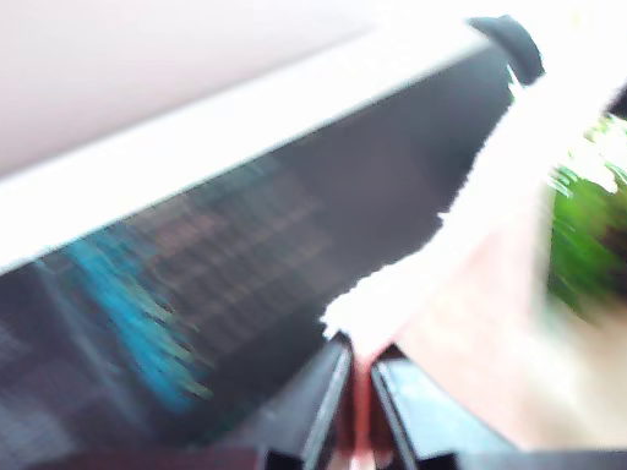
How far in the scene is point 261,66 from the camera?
0.634m

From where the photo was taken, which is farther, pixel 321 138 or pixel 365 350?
pixel 321 138

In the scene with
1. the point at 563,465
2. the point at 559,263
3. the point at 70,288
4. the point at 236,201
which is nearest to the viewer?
the point at 563,465

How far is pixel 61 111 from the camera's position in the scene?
55.5 cm

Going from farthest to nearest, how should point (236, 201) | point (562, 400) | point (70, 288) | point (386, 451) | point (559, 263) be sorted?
point (559, 263) → point (562, 400) → point (236, 201) → point (70, 288) → point (386, 451)

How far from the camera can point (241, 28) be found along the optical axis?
2.016ft

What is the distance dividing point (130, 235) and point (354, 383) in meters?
0.377

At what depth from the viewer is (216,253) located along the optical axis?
48.1cm

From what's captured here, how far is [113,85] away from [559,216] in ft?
1.727

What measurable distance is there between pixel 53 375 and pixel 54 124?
0.254 meters

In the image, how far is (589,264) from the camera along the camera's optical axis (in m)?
0.685

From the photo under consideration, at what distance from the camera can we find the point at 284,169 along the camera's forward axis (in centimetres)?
51.9

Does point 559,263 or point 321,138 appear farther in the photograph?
point 559,263

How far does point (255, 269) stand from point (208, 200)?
0.240ft

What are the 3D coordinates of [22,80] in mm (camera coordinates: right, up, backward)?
(-272, 146, -533)

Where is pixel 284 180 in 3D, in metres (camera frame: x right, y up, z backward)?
(-0.027, 0.051, -0.518)

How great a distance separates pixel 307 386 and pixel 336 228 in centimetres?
44.4

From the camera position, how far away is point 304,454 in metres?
0.078

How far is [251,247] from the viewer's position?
495mm

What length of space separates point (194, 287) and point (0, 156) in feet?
0.790

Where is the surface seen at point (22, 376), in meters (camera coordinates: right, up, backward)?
(-0.215, -0.104, -0.426)

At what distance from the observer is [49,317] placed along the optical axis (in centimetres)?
43.0

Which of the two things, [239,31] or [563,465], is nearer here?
[563,465]
